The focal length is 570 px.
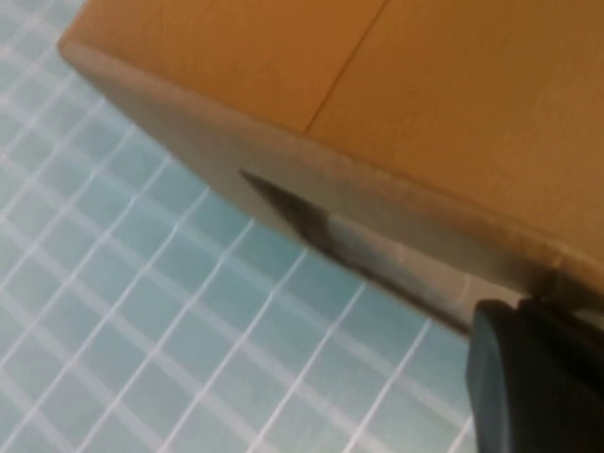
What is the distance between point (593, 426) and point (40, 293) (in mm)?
298

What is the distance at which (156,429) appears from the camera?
0.27m

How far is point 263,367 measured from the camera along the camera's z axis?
0.874 feet

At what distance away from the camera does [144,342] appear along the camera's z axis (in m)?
0.29

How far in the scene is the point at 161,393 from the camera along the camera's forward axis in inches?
10.73

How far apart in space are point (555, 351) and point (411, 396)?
0.16m

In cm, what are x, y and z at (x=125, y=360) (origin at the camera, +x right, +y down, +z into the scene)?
(-8.3, 6.3, 28.4)

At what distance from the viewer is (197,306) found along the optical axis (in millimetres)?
289

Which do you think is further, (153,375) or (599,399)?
(153,375)

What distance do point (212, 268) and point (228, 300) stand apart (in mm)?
21

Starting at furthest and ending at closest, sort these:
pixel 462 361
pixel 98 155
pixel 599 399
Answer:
1. pixel 98 155
2. pixel 462 361
3. pixel 599 399

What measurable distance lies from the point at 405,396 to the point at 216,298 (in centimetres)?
10.3

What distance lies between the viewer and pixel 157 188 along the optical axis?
32.8cm

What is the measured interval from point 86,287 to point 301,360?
0.415 feet

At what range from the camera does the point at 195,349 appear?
279 millimetres

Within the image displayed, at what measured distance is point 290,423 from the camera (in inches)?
9.96

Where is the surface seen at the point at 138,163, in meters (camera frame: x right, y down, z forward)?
(-0.093, -0.041, 0.340)

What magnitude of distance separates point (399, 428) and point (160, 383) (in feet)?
0.37

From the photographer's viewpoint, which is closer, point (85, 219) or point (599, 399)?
point (599, 399)

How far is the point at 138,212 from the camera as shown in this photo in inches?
12.73

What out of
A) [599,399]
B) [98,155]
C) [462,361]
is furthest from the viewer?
[98,155]

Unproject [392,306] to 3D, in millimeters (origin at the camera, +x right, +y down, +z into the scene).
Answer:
(45, 34, 266)
